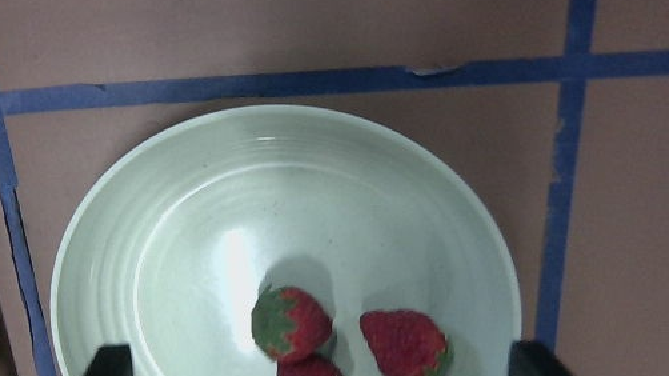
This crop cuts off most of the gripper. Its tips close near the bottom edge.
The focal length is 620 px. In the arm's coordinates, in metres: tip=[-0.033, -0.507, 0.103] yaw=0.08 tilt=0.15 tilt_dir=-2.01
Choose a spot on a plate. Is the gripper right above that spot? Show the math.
Plate: at (241, 200)
Spot straight below the gripper: (326, 219)
Gap right in the image ~ -0.035 m
Gap up in the image ~ 0.009 m
Image right, in the arm's axes = (cos(yaw), sin(yaw)) = (cos(0.08), sin(0.08)) = (0.997, 0.080)
Image up, in the arm's axes = (-sin(yaw), cos(yaw)) = (-0.080, 0.997)
Move = gap right * image right + gap up * image up = -0.035 * (0.997, 0.080) + 0.009 * (-0.080, 0.997) = (-0.036, 0.006) m
Target = tip + move = (-0.033, -0.507) + (-0.036, 0.006) = (-0.069, -0.501) m
Distance to move = sqrt((-0.036)**2 + 0.006**2) = 0.036 m
Lined up (within 0.02 m)? 0.036 >= 0.02, so no
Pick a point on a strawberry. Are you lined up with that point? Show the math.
Strawberry: at (407, 342)
Spot straight below the gripper: (326, 219)
Gap right in the image ~ 0.032 m
Gap up in the image ~ -0.046 m
Image right, in the arm's axes = (cos(yaw), sin(yaw)) = (cos(0.08), sin(0.08)) = (0.997, 0.080)
Image up, in the arm's axes = (-sin(yaw), cos(yaw)) = (-0.080, 0.997)
Move = gap right * image right + gap up * image up = 0.032 * (0.997, 0.080) + (-0.046) * (-0.080, 0.997) = (0.036, -0.043) m
Target = tip + move = (-0.033, -0.507) + (0.036, -0.043) = (0.003, -0.550) m
Distance to move = sqrt(0.036**2 + (-0.043)**2) = 0.056 m
Lined up (within 0.02 m)? 0.056 >= 0.02, so no
